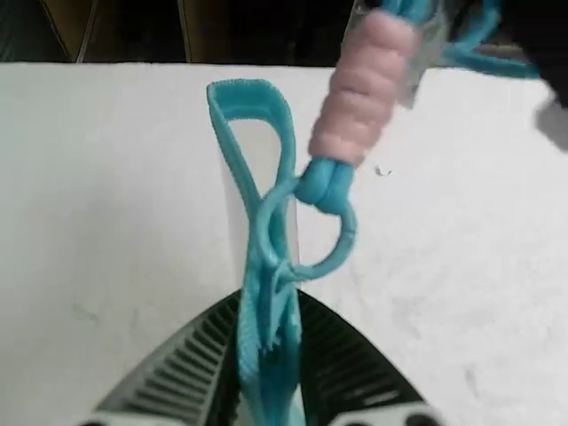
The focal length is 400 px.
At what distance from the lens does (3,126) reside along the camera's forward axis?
1.366 ft

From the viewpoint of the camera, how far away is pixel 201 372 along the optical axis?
93mm

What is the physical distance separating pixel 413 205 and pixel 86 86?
0.38 m

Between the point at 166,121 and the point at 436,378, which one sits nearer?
the point at 436,378

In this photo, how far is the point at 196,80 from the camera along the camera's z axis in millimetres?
466

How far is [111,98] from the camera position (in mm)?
444

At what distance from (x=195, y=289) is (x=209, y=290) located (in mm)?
12

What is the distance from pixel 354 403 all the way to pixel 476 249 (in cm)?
33.7

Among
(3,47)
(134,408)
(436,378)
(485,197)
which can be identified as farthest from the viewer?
(3,47)

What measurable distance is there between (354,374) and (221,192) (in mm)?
310

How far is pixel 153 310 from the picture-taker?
32.3 cm

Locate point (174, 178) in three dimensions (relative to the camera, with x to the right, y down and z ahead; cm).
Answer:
(-10.7, -3.4, 39.2)

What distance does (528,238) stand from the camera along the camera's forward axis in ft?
1.27

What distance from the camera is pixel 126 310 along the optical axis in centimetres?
32.1

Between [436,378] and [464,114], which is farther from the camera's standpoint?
[464,114]

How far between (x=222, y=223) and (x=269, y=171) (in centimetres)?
7.3

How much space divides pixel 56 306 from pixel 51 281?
0.02m

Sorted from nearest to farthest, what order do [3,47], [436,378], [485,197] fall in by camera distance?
1. [436,378]
2. [485,197]
3. [3,47]

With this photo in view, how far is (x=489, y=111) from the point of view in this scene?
47.1 cm

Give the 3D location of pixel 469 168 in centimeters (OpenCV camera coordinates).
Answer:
(19.7, -4.8, 42.7)

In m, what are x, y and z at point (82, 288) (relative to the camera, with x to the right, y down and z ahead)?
(-0.164, 0.062, 0.328)

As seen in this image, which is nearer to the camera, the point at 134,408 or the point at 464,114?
the point at 134,408

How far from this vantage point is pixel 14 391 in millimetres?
284
